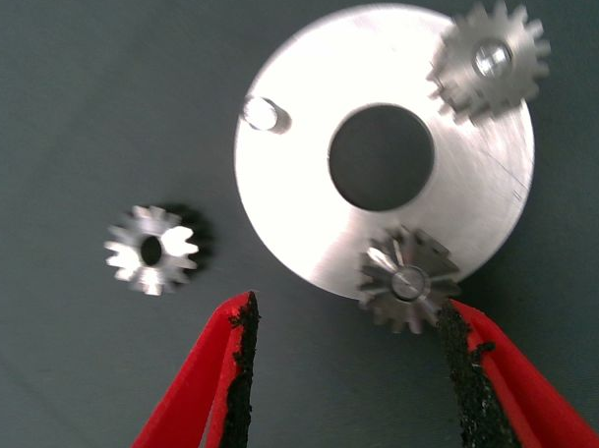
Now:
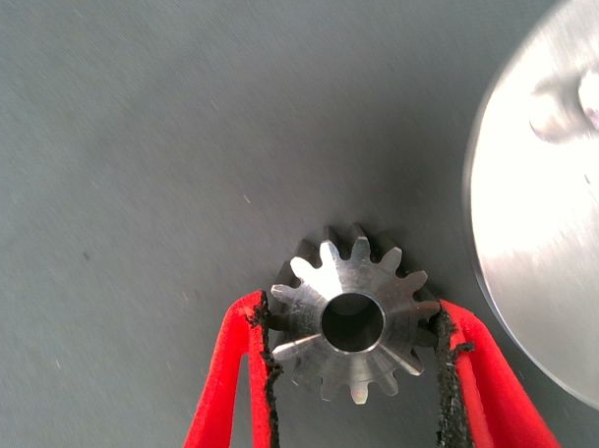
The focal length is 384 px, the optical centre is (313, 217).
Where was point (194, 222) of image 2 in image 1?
[90, 196]
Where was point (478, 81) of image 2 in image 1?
[234, 100]
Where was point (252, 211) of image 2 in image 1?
[120, 187]
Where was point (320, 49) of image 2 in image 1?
[147, 91]
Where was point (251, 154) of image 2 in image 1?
[117, 154]
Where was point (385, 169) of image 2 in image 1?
[189, 156]
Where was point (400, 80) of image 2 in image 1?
[192, 104]
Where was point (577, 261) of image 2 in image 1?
[299, 202]
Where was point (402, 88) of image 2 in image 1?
[194, 109]
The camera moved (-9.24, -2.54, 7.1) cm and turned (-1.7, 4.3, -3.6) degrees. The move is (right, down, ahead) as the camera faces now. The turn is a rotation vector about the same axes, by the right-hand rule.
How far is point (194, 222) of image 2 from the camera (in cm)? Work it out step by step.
Match in image 1: (90, 196)
Lens distortion: small
Without the rotation = (90, 196) rotated by (1.7, -4.3, 3.6) degrees = (51, 168)
Shift in x = 51 - 194 = -143 px
Pixels from centre = 51 - 313 = -262 px
Depth = (focal length * move right - pixels from centre * move ahead) / shift = (384 * (-9.24) - (-262) * 7.1) / (-143) = (-3548.16 - (-1860.2)) / (-143) = -1687.96 / (-143) = 11.8 cm
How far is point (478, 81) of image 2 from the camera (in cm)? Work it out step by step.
Match in image 1: (234, 100)
Lens distortion: small
Without the rotation = (234, 100) rotated by (1.7, -4.3, 3.6) degrees = (211, 79)
Shift in x = 211 - 478 = -267 px
Pixels from centre = 211 - 313 = -102 px
Depth = (focal length * move right - pixels from centre * move ahead) / shift = (384 * (-9.24) - (-102) * 7.1) / (-267) = (-3548.16 - (-724.2)) / (-267) = -2823.96 / (-267) = 10.6 cm
